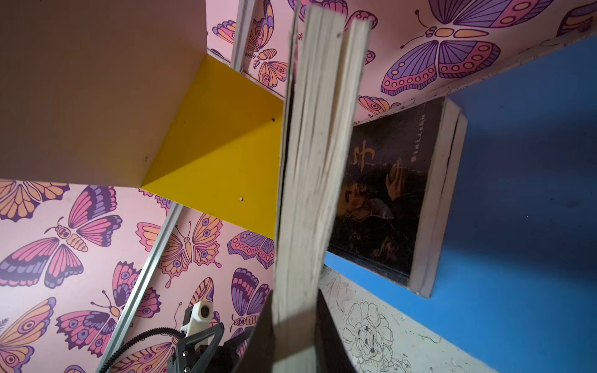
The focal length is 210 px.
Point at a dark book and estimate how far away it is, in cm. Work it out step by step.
Location: (392, 192)
Opposite edges: (379, 274), (414, 107)
Apparent size = √((414 − 379)² + (274 − 107)²) = 171 px
Physical size ≈ 13.8 cm
Distance from the camera = focal length × physical size / apparent size = 210 × 13.8 / 171 = 16.9 cm
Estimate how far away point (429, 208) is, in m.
0.16
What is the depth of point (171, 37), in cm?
18.5
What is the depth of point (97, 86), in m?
0.12
